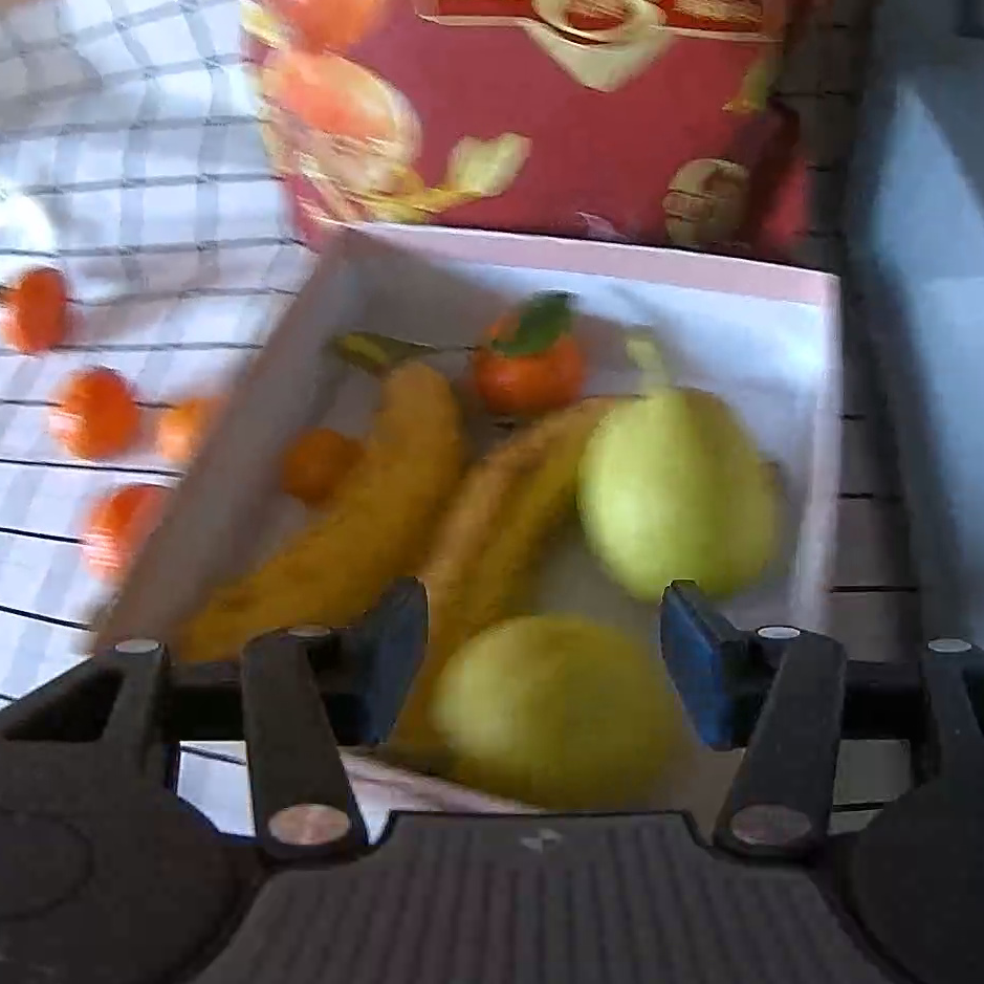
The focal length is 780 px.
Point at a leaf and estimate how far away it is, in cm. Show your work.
Location: (546, 323)
Endpoints: (504, 355), (571, 295)
Apparent size = sqrt((571 - 504)**2 + (355 - 295)**2) = 90 px
True size ~ 3.3 cm
Depth = focal length * true size / apparent size = 780 * 3.3 / 90 = 28.6 cm
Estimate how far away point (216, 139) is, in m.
0.394
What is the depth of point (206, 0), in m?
0.352
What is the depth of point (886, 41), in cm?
25.6
